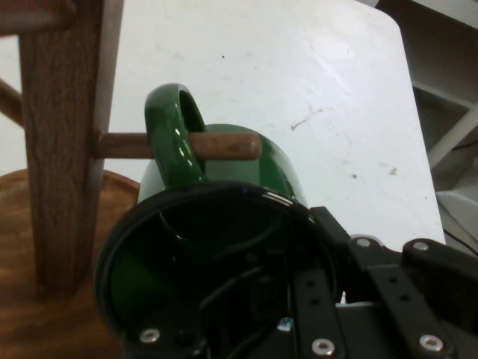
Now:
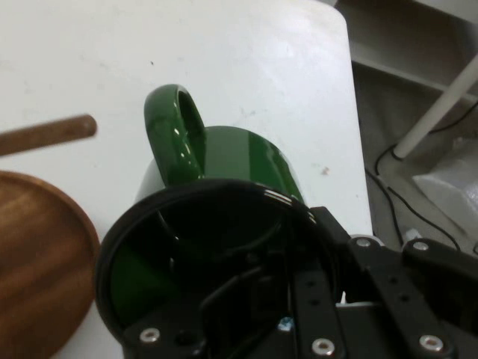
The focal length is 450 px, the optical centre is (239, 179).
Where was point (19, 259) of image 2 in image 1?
hidden
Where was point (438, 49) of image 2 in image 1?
[464, 67]
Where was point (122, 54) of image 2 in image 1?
[194, 46]
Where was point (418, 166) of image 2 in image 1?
[440, 182]
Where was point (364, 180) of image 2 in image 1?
[431, 182]
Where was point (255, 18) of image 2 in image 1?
[314, 19]
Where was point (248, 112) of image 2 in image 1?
[315, 109]
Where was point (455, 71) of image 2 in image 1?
out of view
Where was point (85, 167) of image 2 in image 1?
hidden
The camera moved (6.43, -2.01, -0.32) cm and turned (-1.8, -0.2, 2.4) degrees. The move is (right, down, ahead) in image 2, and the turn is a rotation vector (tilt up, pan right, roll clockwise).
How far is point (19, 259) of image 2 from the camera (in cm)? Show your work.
In image 1: hidden, so can't triangulate
Depth by eye ≈ 29.0 cm
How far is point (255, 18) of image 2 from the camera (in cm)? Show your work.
In image 1: (314, 19)
Lens distortion: small
Without the rotation = (314, 19) rotated by (1.8, 0.2, -2.4) degrees = (309, 0)
Shift in x = 309 - 255 = 54 px
Pixels from centre = 309 - 239 = 70 px
Depth = (focal length * move right - pixels from centre * move ahead) / shift = (450 * 6.43 - 70 * (-0.32)) / 54 = (2893.5 - (-22.4)) / 54 = 2915.9 / 54 = 54.0 cm
